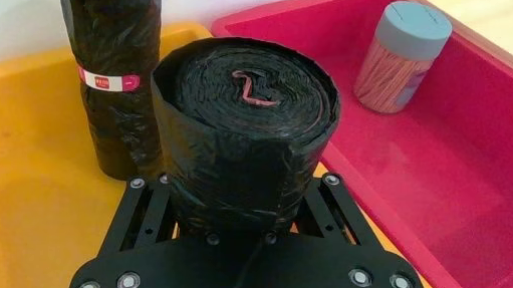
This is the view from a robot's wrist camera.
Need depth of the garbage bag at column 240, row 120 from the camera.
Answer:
The garbage bag at column 240, row 120 lies at roughly 0.103 metres from the camera.
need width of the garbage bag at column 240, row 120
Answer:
To grasp the garbage bag at column 240, row 120, the gripper must open about 0.046 metres.
